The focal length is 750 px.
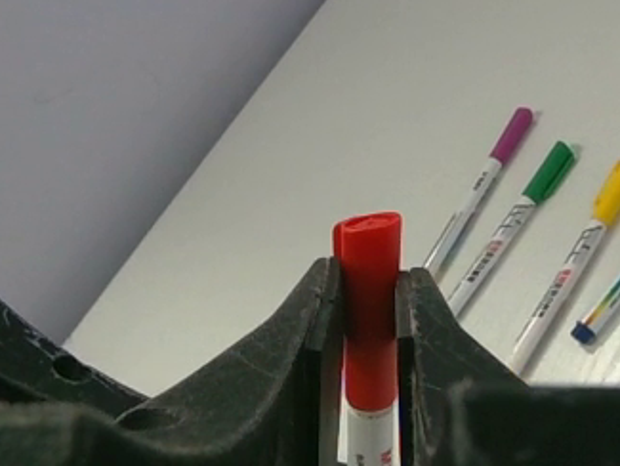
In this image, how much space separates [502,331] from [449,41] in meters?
0.294

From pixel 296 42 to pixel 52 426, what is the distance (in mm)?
799

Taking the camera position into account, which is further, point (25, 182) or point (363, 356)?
point (25, 182)

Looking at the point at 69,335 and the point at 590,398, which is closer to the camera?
the point at 590,398

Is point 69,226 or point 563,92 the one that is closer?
point 563,92

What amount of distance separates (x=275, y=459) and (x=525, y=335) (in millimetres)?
318

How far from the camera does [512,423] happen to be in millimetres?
33

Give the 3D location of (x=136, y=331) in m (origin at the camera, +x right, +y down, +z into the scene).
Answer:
(-0.144, 0.082, 0.663)

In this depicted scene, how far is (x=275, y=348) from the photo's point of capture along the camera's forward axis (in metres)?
0.101

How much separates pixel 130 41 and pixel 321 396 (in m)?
0.733

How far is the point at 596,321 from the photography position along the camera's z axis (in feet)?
1.141

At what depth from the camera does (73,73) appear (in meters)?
0.759

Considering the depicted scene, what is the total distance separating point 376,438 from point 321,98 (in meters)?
0.559

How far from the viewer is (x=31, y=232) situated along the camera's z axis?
764 millimetres

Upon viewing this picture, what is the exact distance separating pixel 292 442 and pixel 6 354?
116 millimetres

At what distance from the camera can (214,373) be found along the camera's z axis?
0.308 ft

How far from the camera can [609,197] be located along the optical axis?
383 mm

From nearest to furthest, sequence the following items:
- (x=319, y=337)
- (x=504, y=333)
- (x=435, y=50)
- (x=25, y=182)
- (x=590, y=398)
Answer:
(x=590, y=398) → (x=319, y=337) → (x=504, y=333) → (x=435, y=50) → (x=25, y=182)

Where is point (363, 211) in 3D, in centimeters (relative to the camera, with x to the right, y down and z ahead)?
(3.9, -1.6, 54.3)

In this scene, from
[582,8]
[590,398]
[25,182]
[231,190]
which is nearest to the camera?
[590,398]

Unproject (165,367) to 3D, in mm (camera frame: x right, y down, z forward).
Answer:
(-109, 102, 597)

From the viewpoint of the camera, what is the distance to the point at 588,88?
1.490 ft

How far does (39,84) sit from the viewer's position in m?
0.744
